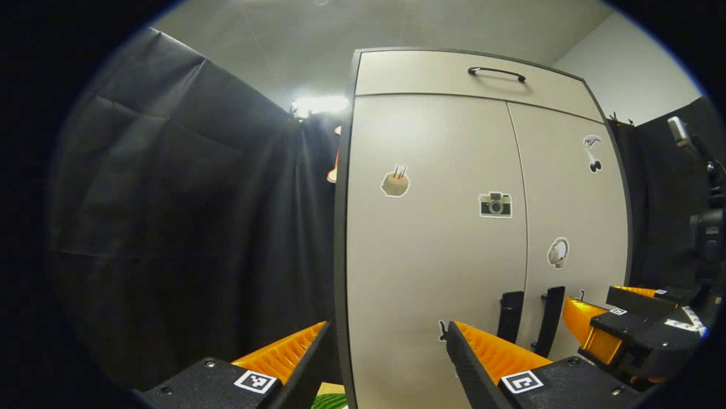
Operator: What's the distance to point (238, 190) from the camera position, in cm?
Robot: 66.8 cm
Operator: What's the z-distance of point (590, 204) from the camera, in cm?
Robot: 24.1 cm
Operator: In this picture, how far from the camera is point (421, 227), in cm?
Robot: 28.9 cm
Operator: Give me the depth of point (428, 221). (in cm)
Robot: 28.9 cm
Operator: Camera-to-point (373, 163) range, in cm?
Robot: 31.6 cm
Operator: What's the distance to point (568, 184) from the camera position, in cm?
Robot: 25.7 cm
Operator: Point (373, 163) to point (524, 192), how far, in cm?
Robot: 22.2 cm
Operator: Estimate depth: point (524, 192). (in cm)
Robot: 27.4 cm
